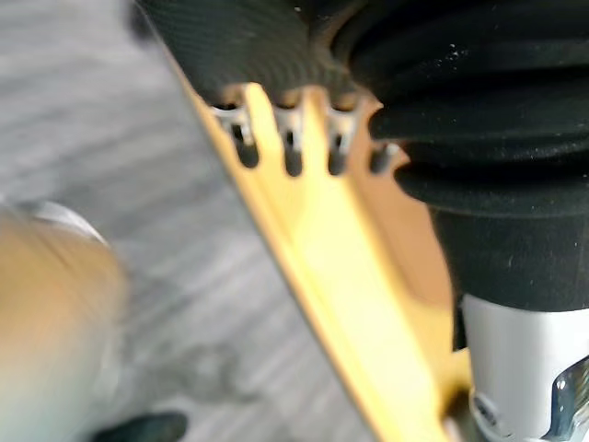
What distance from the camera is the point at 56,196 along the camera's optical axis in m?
0.42

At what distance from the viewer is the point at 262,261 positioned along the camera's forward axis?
1.959ft

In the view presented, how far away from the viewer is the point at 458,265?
3.11 inches

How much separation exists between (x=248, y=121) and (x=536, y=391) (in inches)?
6.35

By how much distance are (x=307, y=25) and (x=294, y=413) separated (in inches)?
29.45

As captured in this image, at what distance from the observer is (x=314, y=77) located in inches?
3.99

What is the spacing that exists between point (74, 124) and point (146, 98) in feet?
0.39

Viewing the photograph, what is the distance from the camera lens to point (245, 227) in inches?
22.71

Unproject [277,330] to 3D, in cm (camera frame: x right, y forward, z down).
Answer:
(-5.4, 61.7, 22.7)

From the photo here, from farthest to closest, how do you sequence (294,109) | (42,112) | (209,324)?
1. (209,324)
2. (42,112)
3. (294,109)

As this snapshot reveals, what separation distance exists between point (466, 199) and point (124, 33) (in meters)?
0.62

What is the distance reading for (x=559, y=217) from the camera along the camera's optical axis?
5.8 centimetres

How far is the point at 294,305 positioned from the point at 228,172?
327mm

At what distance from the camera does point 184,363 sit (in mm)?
521

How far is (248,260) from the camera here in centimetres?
58.1

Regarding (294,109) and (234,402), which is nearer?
(294,109)

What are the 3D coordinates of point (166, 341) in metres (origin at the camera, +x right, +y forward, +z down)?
(-0.247, 0.504, 0.205)

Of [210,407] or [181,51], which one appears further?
[210,407]

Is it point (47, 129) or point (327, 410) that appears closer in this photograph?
point (47, 129)

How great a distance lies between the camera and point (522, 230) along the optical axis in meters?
0.06

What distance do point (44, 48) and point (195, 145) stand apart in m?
0.25

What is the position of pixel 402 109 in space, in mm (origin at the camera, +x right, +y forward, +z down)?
(24, 67, -29)

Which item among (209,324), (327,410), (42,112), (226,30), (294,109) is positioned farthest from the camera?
(327,410)
